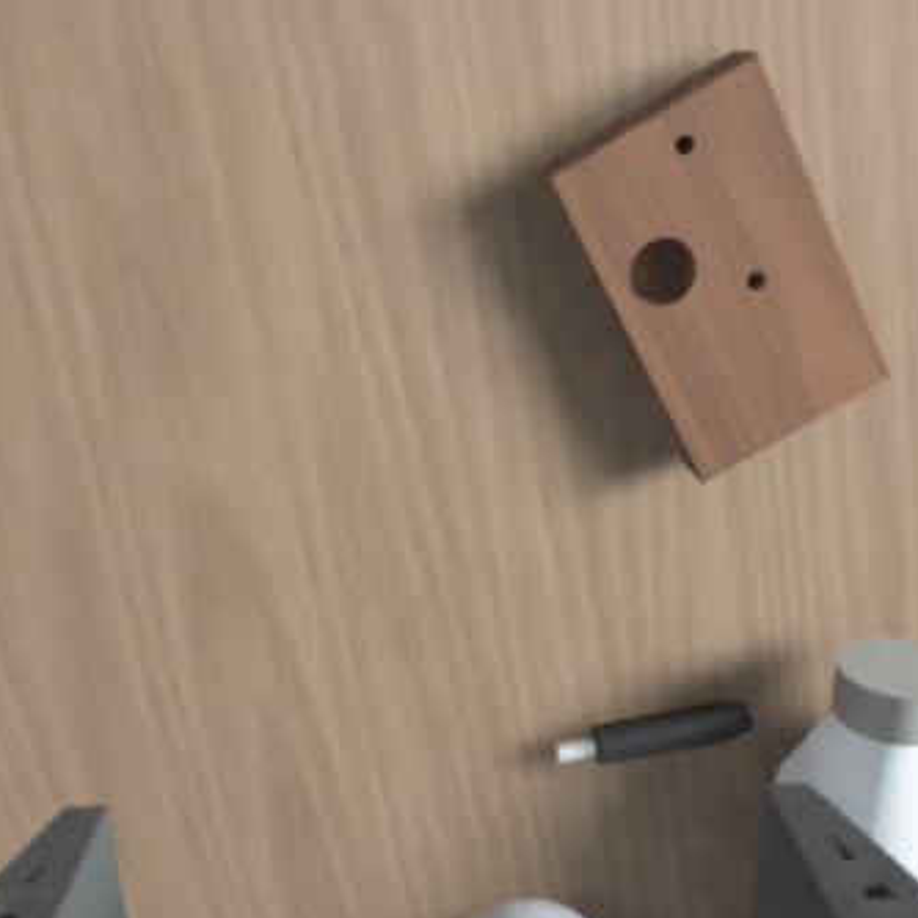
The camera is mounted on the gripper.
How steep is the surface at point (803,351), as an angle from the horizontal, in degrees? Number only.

0

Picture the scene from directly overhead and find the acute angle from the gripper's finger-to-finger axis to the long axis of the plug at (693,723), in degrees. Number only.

6

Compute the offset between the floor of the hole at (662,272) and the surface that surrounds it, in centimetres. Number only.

0.8

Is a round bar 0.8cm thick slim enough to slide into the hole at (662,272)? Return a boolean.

True

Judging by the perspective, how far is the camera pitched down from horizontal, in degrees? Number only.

68

